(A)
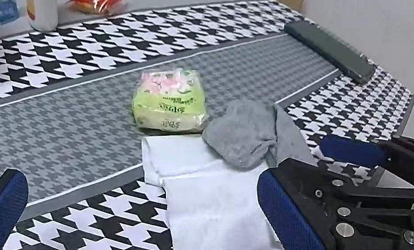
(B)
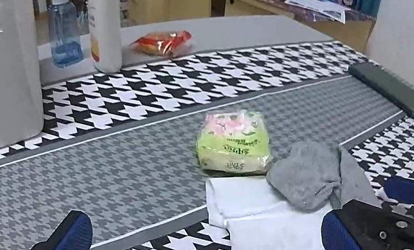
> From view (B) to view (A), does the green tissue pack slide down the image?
No.
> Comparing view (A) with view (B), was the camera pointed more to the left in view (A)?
No.
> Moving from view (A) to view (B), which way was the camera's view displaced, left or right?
Left.
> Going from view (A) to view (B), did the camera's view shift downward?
No.
